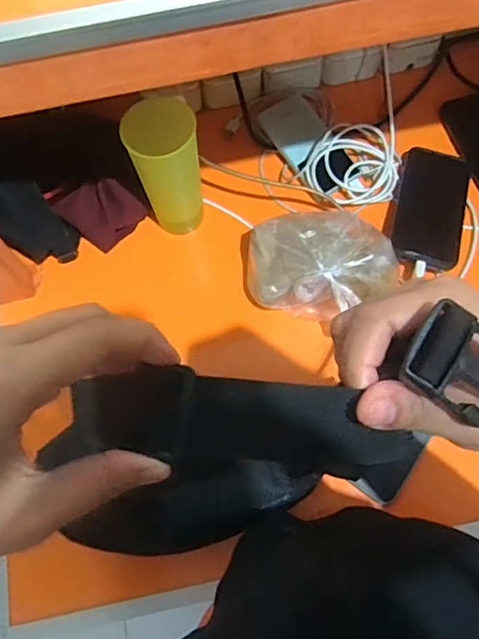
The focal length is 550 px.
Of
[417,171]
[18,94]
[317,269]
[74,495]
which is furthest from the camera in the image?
[417,171]

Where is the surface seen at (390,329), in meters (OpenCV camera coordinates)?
(0.061, 0.004, 0.222)

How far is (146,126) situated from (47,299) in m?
0.251

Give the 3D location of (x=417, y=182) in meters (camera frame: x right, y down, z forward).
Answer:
(0.219, -0.169, 0.671)

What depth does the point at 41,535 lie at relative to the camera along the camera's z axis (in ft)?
0.644

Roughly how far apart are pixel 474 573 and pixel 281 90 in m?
0.625

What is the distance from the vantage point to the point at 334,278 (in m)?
0.563

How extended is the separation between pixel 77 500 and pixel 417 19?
0.380 meters

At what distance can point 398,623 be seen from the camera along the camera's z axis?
27.1 cm

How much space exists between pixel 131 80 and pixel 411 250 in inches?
14.94

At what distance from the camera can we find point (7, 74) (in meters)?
0.345

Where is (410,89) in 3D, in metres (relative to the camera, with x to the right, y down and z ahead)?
(0.242, -0.325, 0.763)

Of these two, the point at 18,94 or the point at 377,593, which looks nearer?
the point at 377,593

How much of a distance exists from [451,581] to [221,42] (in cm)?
34.4

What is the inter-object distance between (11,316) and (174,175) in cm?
26.7

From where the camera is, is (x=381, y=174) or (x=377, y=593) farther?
(x=381, y=174)

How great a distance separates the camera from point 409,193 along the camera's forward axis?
66.7 centimetres

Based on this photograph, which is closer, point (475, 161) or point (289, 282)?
point (289, 282)

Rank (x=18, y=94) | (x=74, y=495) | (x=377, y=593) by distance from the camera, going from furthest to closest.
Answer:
(x=18, y=94) > (x=377, y=593) > (x=74, y=495)

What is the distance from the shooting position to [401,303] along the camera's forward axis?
0.224m

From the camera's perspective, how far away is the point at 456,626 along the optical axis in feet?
0.848

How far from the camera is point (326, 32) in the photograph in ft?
1.211

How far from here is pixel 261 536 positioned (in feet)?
1.470
